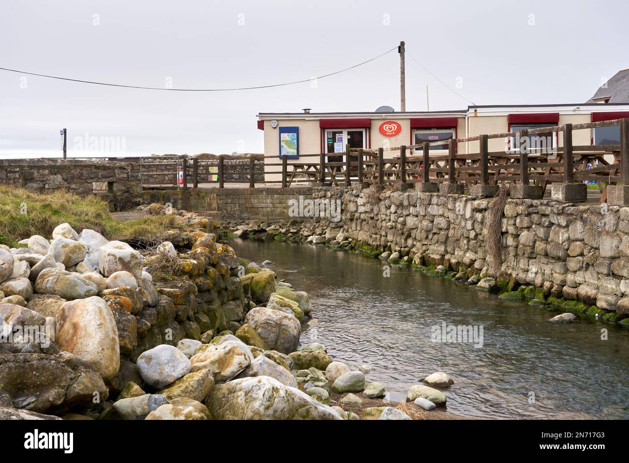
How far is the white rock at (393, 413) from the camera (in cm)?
477.3
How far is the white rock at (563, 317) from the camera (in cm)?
836.7
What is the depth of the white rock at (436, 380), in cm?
613.3
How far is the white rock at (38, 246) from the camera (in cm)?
623.0
